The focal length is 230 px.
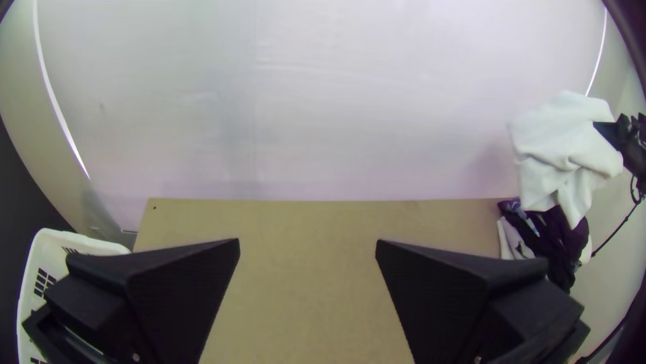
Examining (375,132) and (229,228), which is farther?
(375,132)

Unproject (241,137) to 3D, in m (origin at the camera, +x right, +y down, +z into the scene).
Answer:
(-0.145, -0.109, 0.494)

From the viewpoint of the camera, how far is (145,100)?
388mm

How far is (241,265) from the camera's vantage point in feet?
1.223

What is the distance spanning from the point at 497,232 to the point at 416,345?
646 mm

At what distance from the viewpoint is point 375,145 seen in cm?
54.0

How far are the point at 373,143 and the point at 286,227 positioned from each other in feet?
0.940

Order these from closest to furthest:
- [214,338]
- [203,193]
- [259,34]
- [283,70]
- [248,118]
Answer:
[214,338] < [259,34] < [283,70] < [248,118] < [203,193]

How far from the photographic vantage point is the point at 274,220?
17.37 inches

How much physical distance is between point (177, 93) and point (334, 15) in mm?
334

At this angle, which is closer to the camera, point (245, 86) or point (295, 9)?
point (295, 9)

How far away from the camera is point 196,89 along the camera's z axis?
39.5 centimetres

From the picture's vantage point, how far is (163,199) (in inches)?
17.32

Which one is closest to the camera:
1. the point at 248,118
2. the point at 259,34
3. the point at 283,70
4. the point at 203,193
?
the point at 259,34

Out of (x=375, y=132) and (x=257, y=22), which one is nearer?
(x=257, y=22)

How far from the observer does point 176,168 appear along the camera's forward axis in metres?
0.538

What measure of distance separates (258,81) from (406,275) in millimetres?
419

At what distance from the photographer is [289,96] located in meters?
0.433

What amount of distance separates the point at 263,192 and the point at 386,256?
0.556 m

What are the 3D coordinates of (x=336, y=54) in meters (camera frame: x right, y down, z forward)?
(0.055, -0.240, 0.375)

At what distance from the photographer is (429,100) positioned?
0.451 m

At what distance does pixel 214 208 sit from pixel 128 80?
0.342 metres

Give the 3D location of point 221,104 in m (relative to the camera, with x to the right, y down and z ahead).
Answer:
(-0.174, -0.166, 0.429)
